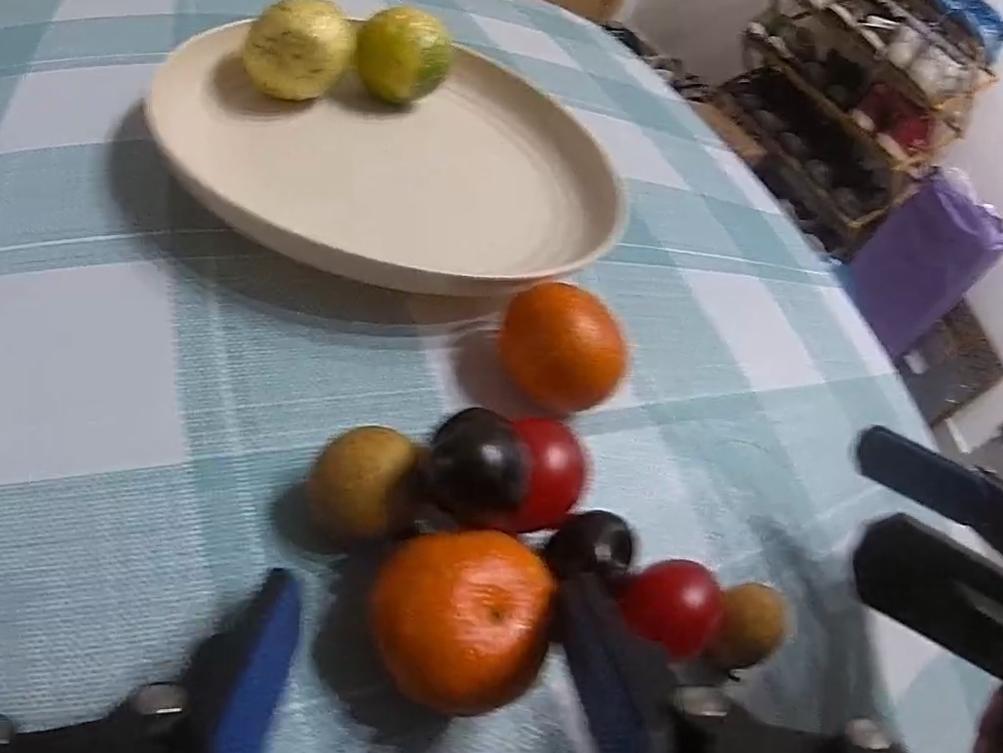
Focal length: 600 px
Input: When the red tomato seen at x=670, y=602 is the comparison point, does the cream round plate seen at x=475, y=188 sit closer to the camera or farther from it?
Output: farther
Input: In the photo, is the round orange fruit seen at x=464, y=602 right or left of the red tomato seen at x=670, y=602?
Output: left
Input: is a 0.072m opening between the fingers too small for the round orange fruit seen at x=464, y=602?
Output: no
